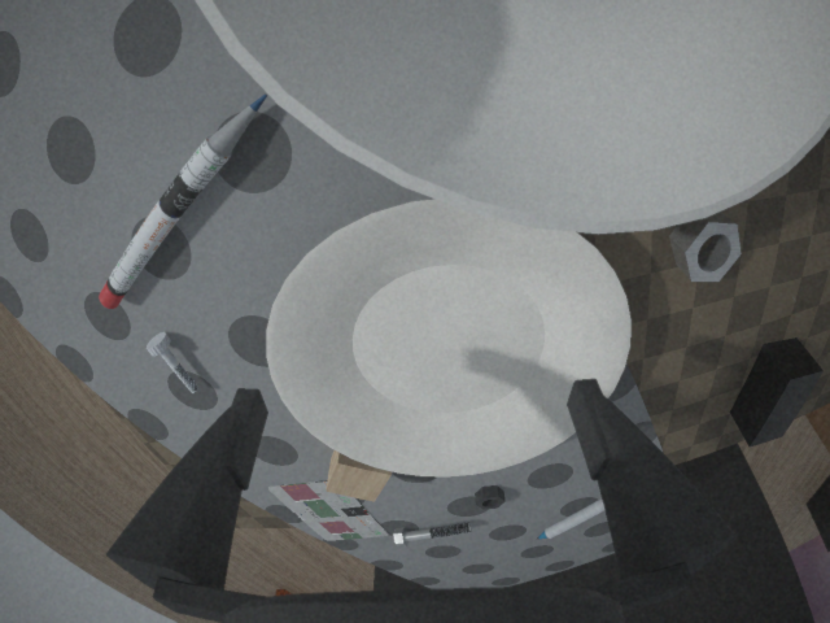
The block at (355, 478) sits 20 centimeters from the camera.
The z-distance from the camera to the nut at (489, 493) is 24 centimeters.
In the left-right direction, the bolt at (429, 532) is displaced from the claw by 1 centimeter to the right.
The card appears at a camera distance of 27 centimeters.
